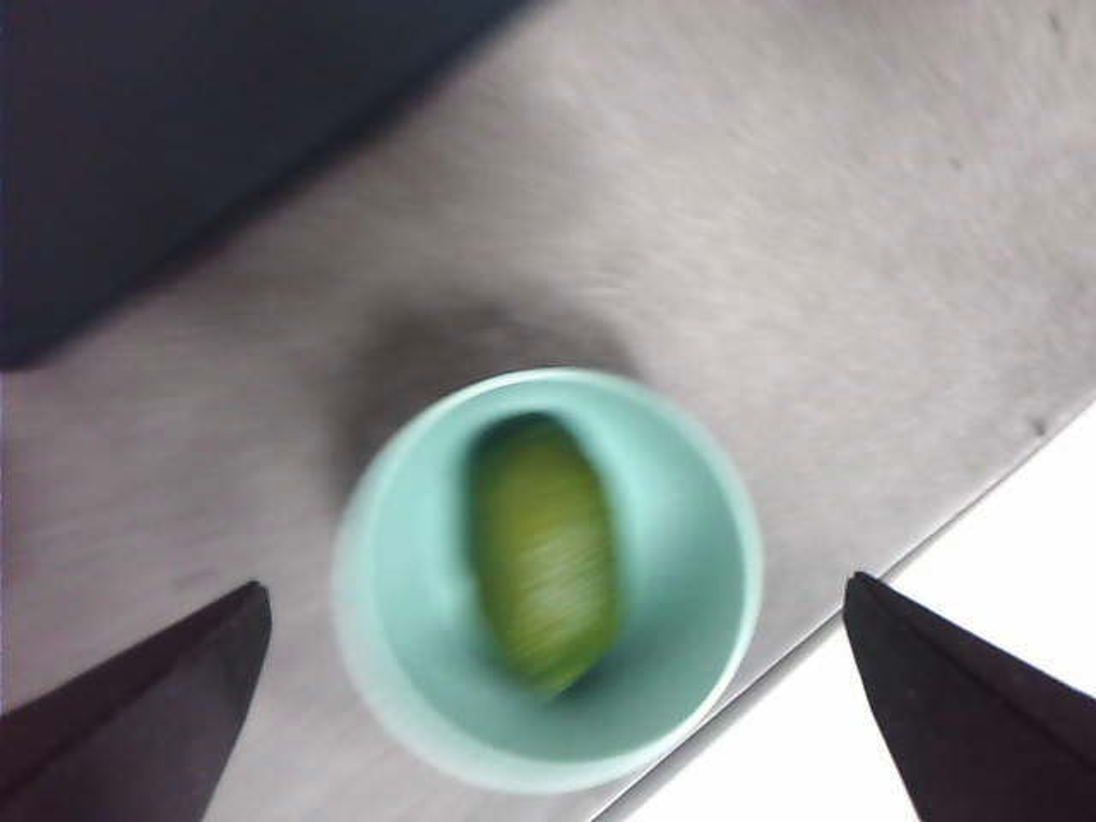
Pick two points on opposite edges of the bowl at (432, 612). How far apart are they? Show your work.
Actual span ~ 12.0 cm
Edges: (378, 458), (713, 702)
Span in the image = sqrt((713 - 378)**2 + (702 - 458)**2) = 414 px
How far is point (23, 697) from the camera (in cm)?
25.2
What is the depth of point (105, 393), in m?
0.257
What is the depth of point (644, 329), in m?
0.283
